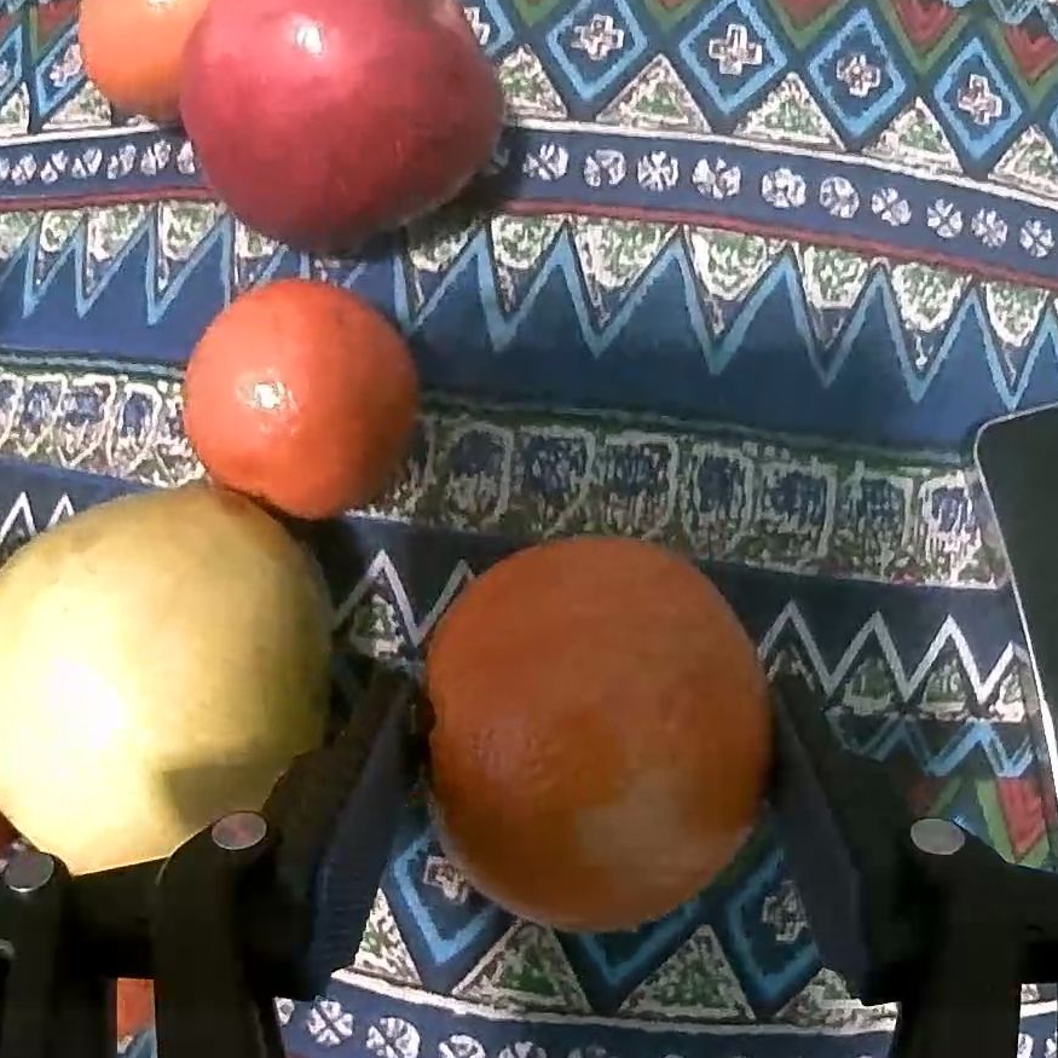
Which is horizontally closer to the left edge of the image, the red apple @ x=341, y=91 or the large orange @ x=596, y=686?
the red apple
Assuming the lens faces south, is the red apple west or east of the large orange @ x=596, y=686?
east
